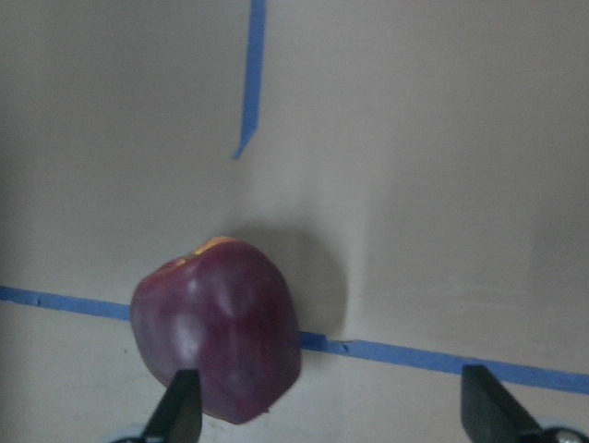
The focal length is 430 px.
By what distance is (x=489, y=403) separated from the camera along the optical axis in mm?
123

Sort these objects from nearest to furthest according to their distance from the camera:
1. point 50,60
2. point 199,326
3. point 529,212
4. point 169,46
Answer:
point 199,326 → point 529,212 → point 169,46 → point 50,60

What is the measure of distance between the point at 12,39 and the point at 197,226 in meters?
0.183

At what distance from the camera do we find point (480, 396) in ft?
0.424

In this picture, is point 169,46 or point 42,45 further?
point 42,45

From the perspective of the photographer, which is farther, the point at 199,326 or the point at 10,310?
the point at 10,310

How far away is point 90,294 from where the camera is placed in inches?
10.75

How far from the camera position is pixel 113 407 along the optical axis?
27.1 cm

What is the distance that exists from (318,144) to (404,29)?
7.5 centimetres

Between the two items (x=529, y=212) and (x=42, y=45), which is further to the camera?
(x=42, y=45)

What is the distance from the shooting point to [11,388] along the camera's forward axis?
0.290 meters

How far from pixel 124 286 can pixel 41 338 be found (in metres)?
0.074

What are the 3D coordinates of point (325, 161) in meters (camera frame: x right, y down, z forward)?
(0.017, -0.033, 0.236)

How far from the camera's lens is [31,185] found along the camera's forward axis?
283 millimetres

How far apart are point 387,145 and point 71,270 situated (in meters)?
0.211

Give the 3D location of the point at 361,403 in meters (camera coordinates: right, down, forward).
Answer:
(0.036, 0.099, 0.234)

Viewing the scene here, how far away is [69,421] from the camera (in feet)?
0.914

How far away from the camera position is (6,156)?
0.287m

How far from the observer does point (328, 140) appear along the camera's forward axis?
0.236 m

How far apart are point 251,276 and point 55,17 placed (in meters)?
0.223

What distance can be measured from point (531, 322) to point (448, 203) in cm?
7.2

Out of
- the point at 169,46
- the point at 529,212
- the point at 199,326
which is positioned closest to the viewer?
the point at 199,326

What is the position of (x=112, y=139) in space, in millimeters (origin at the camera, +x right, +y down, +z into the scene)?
(-113, -51, 267)
